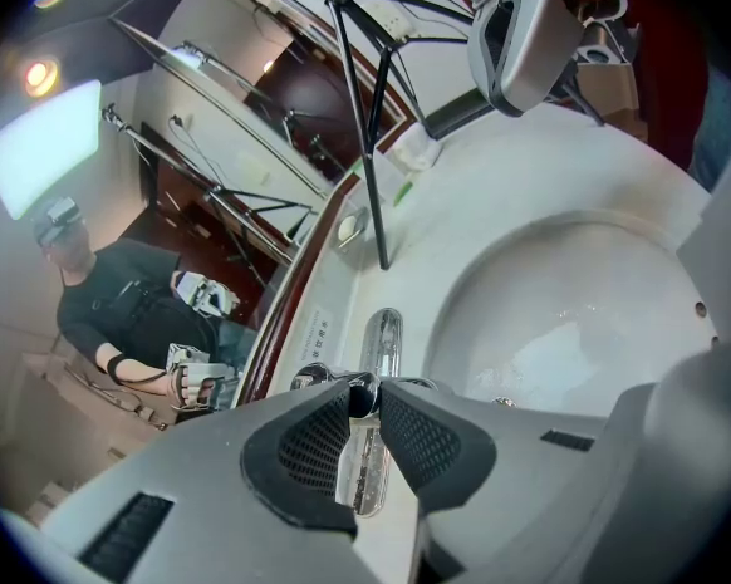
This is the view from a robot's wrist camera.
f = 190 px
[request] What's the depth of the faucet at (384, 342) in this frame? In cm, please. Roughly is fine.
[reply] approximately 26 centimetres
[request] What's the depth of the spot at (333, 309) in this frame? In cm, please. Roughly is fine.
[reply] approximately 33 centimetres
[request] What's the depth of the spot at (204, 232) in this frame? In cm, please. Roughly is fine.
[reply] approximately 121 centimetres
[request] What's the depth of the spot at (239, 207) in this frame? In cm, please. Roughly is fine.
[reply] approximately 50 centimetres
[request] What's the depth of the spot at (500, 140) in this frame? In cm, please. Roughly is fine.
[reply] approximately 31 centimetres
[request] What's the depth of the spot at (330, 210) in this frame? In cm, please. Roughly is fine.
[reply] approximately 41 centimetres
